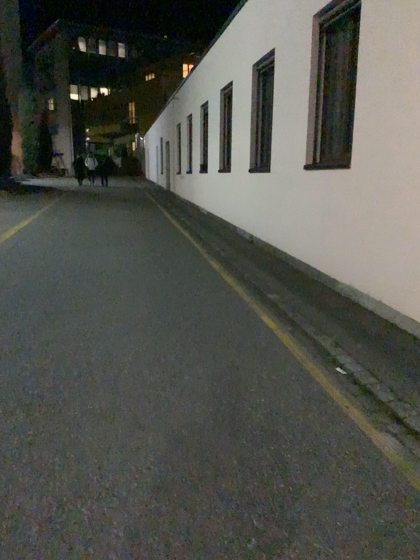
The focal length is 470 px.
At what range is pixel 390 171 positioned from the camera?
13.1 ft

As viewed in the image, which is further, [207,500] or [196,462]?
[196,462]

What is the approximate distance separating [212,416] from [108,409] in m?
0.59

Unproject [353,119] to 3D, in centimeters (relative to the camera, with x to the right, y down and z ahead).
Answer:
(139, -156, 455)

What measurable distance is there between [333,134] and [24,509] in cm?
444

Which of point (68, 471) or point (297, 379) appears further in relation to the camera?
point (297, 379)

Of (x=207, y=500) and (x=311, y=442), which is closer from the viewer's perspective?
(x=207, y=500)

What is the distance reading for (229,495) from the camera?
6.71ft

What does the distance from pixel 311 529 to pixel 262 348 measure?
6.15 ft

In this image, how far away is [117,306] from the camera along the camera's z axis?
14.9 feet

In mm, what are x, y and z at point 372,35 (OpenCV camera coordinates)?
(1450, -2176, 4163)

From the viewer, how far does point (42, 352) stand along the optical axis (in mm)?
3423

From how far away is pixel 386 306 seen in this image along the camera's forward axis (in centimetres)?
418

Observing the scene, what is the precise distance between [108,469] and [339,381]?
5.53ft

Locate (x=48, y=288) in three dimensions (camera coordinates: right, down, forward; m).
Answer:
(-1.71, 0.09, 4.99)

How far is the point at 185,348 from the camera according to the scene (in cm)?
364

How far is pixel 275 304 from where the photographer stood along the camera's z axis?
188 inches

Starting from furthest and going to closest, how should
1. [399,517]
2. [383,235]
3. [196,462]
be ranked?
1. [383,235]
2. [196,462]
3. [399,517]

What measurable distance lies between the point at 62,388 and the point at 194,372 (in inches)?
34.0

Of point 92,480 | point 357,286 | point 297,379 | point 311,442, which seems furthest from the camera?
point 357,286

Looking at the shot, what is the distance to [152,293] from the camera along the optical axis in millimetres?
4997

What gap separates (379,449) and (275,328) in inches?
70.2

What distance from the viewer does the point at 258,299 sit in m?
4.91
